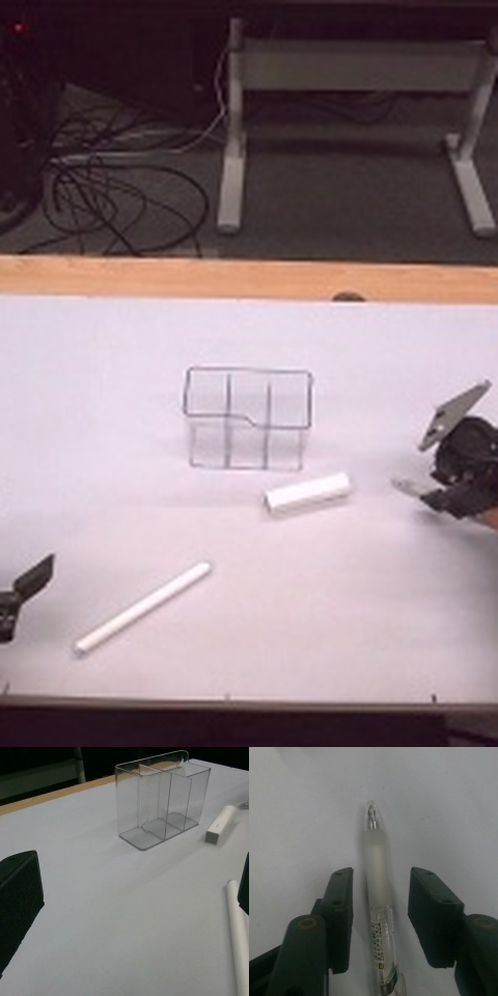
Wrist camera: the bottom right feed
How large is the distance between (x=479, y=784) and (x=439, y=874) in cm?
6.0

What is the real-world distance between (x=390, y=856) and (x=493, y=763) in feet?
0.284

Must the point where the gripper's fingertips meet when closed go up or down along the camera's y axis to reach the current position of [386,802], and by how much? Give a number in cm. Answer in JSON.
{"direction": "up", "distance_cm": 4.5}

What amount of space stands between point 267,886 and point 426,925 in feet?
0.265

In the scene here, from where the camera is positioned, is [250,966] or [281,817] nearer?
[250,966]

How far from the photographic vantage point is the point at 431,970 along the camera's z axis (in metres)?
0.127

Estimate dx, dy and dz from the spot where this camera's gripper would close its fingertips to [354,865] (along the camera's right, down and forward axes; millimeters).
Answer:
(-11, -10, 9)

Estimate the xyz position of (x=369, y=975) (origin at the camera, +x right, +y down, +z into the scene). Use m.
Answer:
(-0.002, 0.056, 0.121)

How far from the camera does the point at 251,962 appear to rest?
61 millimetres

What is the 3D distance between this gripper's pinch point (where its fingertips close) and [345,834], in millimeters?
32

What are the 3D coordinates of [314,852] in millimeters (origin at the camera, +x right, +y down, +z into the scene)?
(-31, -10, 118)

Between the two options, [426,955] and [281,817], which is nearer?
[426,955]

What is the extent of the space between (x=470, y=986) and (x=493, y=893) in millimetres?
86

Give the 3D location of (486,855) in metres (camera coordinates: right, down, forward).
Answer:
(0.066, -0.010, 0.138)

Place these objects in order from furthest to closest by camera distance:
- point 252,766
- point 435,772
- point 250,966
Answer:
point 435,772, point 252,766, point 250,966

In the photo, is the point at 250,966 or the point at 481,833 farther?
the point at 481,833

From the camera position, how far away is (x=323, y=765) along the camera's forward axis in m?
0.121

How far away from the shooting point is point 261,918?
111mm

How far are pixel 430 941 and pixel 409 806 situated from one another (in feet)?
0.261

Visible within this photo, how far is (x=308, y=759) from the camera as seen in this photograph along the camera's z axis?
0.120m

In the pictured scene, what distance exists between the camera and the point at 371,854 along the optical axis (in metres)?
0.120

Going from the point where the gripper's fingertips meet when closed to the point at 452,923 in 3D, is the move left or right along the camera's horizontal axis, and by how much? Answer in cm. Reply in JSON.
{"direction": "right", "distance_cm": 2.5}

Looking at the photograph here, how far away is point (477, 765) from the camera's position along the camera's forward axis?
140mm

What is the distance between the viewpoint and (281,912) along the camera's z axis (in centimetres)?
11.3

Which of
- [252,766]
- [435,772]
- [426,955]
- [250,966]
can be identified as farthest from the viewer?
[435,772]

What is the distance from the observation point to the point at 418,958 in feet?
0.414

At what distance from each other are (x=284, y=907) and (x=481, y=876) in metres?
0.112
